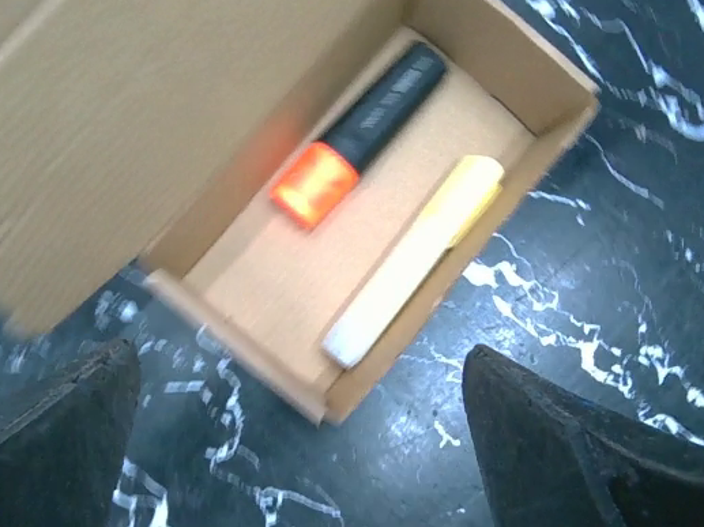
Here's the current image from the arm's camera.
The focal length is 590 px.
Are the jaws nearer the cardboard near [139, 74] or the marker near [312, 187]? Use a full sentence. The fingertips lie closer to one of the cardboard near [139, 74] and the marker near [312, 187]: the cardboard.
